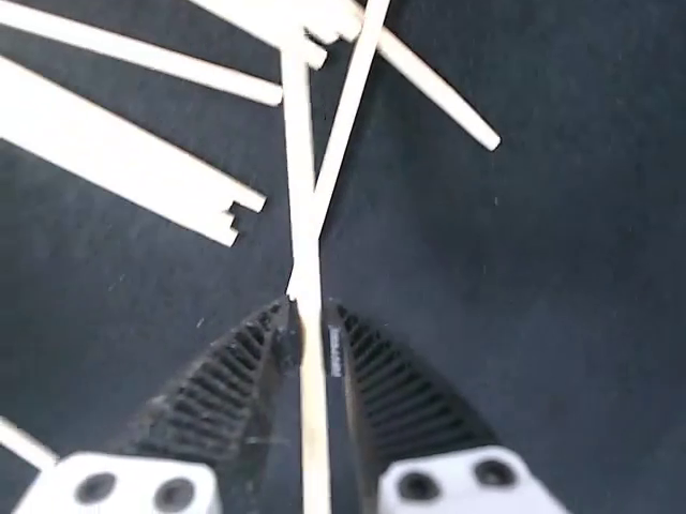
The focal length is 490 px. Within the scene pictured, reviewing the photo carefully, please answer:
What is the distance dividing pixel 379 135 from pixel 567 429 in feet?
0.495

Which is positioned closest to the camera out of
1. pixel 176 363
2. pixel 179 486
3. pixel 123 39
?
pixel 179 486

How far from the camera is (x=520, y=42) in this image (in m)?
0.161

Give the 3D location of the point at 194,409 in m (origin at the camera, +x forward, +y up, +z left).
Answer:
(0.094, -0.031, 0.027)

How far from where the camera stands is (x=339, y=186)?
0.574ft

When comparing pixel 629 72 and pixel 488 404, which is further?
pixel 488 404

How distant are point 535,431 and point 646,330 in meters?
0.062

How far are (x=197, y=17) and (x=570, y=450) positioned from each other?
0.227 m

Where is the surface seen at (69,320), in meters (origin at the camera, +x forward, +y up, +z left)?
(0.191, -0.027, 0.105)

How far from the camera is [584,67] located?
0.163m

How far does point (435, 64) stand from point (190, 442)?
13.6cm

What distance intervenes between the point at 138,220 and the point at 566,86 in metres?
0.157

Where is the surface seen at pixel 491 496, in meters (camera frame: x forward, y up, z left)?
(0.073, -0.037, -0.023)

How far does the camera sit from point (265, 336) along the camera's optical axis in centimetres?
11.5

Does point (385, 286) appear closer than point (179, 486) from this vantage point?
No

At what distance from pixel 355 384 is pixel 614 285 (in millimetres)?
136

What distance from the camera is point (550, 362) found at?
200 mm

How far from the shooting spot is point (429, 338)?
195 millimetres

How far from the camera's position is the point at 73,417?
0.204 m

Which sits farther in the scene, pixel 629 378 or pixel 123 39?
pixel 629 378

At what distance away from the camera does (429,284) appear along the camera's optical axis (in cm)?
18.7

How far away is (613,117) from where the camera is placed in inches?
6.63

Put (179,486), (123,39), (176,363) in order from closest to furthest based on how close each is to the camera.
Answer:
1. (179,486)
2. (123,39)
3. (176,363)
